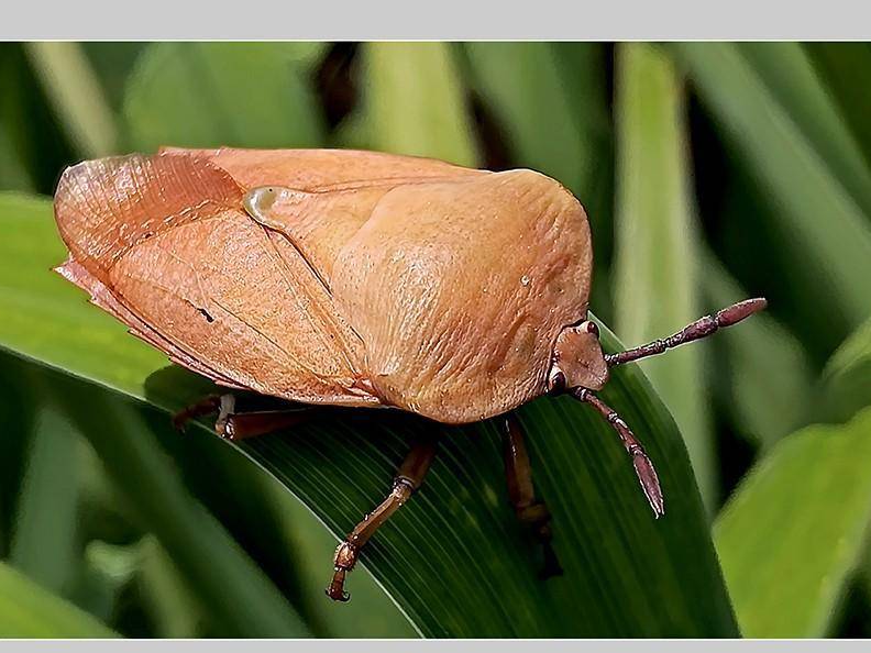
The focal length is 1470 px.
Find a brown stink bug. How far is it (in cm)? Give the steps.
Location: (357, 291)
Endpoints: (55, 209), (759, 308)
Size in pixels = √((759 − 55)² + (308 − 209)²) = 711 px
Physical size ≈ 3.2 cm
Distance = focal length × physical size / size in pixels = 1470 × 3.2 / 711 = 6.6 cm
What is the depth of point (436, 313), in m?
0.07
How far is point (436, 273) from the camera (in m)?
0.07
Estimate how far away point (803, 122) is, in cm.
8.1
